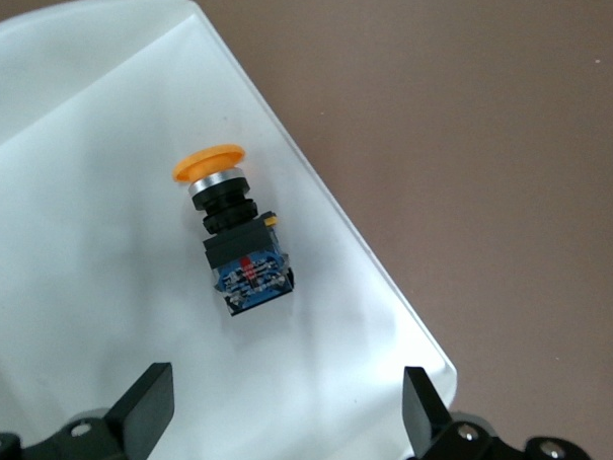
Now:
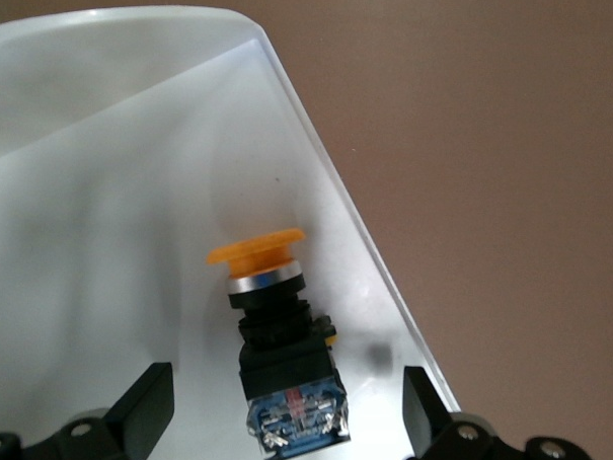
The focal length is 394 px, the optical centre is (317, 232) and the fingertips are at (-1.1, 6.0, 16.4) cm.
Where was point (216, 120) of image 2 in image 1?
[171, 81]
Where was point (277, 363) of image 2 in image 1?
[230, 239]
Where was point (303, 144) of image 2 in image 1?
[241, 88]
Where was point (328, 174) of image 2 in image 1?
[263, 109]
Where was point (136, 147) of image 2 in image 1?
[113, 111]
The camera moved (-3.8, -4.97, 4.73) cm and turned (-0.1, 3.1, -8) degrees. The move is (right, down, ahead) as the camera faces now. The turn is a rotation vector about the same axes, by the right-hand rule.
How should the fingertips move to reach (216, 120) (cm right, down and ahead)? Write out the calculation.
Same point in image 1: (171, 81)
Lens distortion: small
Without the rotation = (171, 81) rotated by (0.1, -3.1, 8) degrees = (169, 56)
Parallax in y = 56 - 120 = -64 px
Pixels from centre = 56 - 232 = -176 px
Depth = (focal length · move down - pixels from centre · move ahead) / parallax = (394 · (-4.97) - (-176) · 4.73) / (-64) = (-1958.18 - (-832.48)) / (-64) = -1125.7 / (-64) = 17.6 cm
Right of the camera = (x - centre x) · depth / focal length = (216 - 317) · 17.6 / 394 = -4.5 cm
Down from the camera = (y - centre y) · depth / focal length = (120 - 232) · 17.6 / 394 = -5.0 cm
Offset = (right, down, depth) - fingertips = (-4.5, -5.0, 17.6) - (-1.1, 6.0, 16.4) = (-3.4, -11.0, 1.2) cm
Would the fingertips close on that exact spot? no
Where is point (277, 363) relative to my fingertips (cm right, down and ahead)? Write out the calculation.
Same point in image 1: (230, 239)
Lens distortion: small
Without the rotation = (230, 239) rotated by (0.1, -3.1, 8) degrees = (207, 225)
Parallax in y = 225 - 363 = -138 px
Pixels from centre = 225 - 232 = -7 px
Depth = (focal length · move down - pixels from centre · move ahead) / parallax = (394 · (-4.97) - (-7) · 4.73) / (-138) = (-1958.18 - (-33.11)) / (-138) = -1925.07 / (-138) = 13.9 cm
Right of the camera = (x - centre x) · depth / focal length = (277 - 317) · 13.9 / 394 = -1.4 cm
Down from the camera = (y - centre y) · depth / focal length = (363 - 232) · 13.9 / 394 = 4.6 cm
Offset = (right, down, depth) - fingertips = (-1.4, 4.6, 13.9) - (-1.1, 6.0, 16.4) = (-0.3, -1.4, -2.5) cm
Would the fingertips close on that exact spot? maybe
